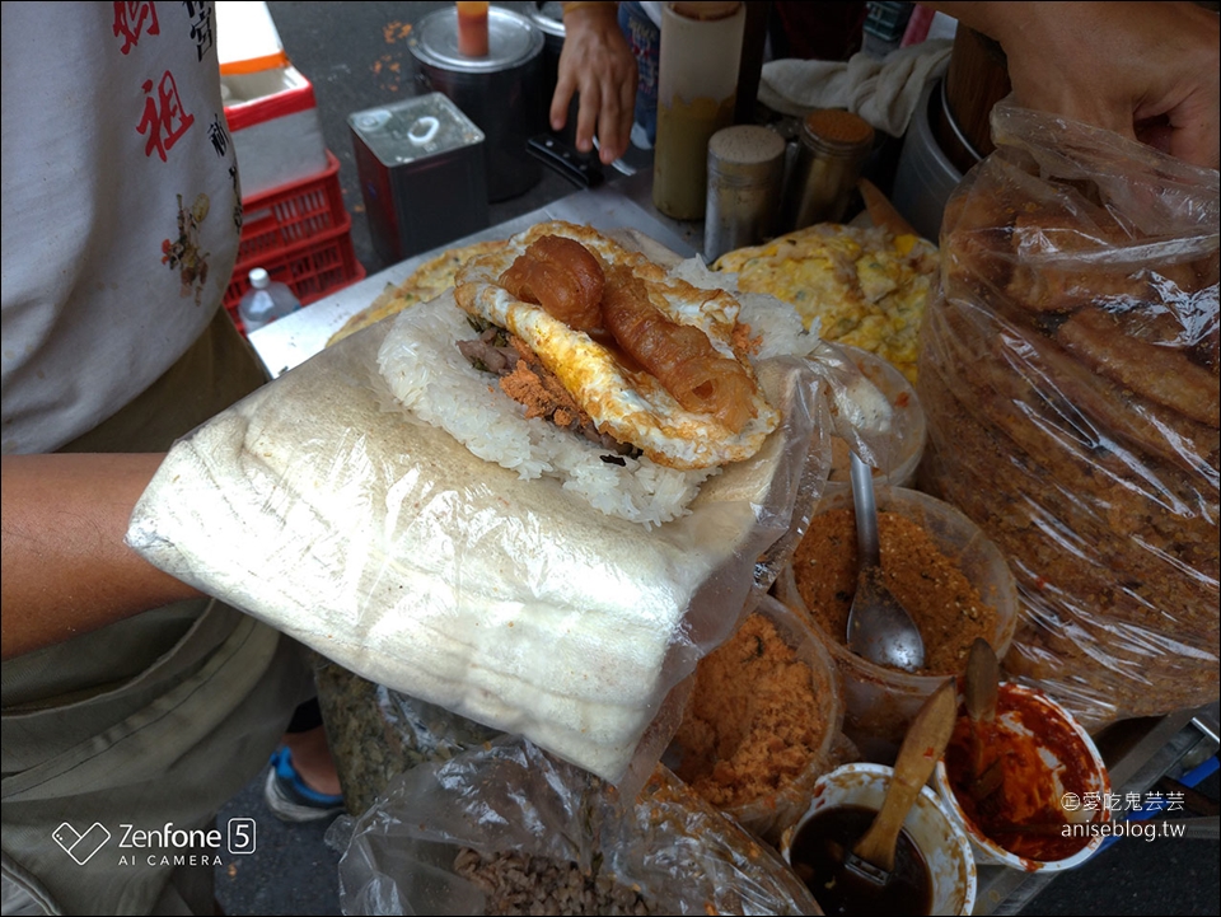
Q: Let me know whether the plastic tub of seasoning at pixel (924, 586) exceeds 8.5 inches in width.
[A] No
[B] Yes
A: A
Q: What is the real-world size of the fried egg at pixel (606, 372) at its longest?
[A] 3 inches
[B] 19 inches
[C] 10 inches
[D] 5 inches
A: D
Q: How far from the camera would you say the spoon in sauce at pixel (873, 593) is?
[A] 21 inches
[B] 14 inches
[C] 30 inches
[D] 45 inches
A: A
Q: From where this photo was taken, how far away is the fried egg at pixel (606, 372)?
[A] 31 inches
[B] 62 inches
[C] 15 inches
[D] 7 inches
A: C
